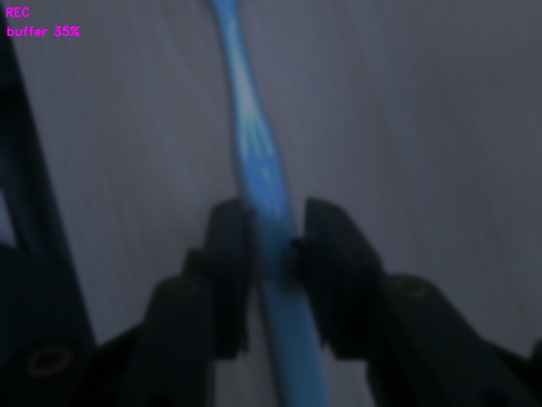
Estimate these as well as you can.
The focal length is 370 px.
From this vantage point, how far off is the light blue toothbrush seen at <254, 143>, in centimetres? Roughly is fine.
12
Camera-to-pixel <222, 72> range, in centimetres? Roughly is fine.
12
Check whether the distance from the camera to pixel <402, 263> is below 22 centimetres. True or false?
true
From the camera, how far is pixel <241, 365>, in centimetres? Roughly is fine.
12
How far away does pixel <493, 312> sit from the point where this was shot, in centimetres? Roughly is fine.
13
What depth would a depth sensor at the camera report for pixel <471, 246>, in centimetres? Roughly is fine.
13
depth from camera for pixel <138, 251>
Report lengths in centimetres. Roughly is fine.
11
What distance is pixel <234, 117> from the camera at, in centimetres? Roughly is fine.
12
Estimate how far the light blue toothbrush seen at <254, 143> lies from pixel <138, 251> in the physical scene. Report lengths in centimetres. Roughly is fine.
5
